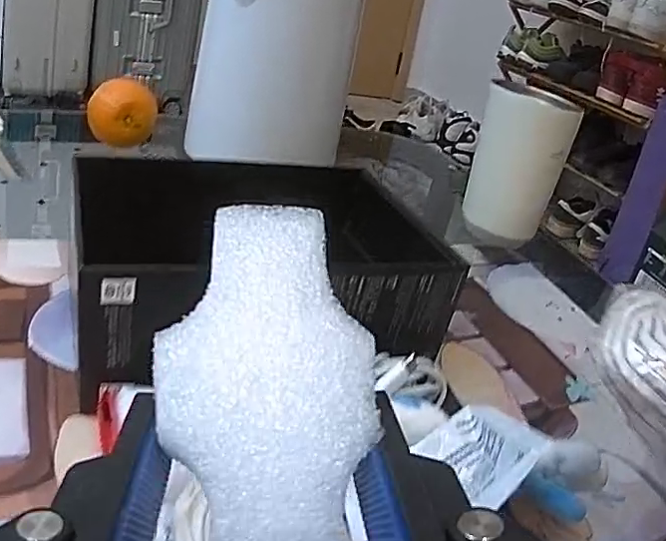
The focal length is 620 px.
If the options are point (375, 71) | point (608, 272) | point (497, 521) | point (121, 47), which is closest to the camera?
point (497, 521)

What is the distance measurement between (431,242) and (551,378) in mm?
123

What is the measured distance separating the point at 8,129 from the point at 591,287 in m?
0.541

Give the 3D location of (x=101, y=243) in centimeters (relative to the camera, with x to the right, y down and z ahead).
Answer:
(-12.7, -1.5, 31.9)

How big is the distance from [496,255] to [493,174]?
2.60 inches

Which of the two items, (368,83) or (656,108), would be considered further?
(368,83)

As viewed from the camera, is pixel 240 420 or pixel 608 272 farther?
pixel 608 272

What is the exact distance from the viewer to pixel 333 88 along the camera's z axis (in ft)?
1.716

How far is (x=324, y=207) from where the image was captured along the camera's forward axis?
371mm

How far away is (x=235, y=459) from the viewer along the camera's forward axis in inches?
3.79

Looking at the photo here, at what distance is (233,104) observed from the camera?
504mm

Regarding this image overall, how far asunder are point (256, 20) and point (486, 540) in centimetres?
46.3

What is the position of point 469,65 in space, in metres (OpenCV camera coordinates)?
(0.591, -0.857, 2.454)

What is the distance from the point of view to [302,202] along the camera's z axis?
0.363m

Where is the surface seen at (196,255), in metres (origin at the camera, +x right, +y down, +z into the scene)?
(-0.079, -0.009, 0.349)

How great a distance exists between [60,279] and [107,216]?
50mm

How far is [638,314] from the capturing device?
167mm

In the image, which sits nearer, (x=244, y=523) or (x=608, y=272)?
(x=244, y=523)

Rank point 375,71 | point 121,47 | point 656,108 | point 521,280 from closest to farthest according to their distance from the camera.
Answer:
point 521,280 → point 656,108 → point 121,47 → point 375,71

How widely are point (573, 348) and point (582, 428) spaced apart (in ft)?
0.282

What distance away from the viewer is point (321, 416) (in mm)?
104

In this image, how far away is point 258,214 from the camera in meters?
0.121

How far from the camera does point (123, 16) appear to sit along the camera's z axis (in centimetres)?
175.9
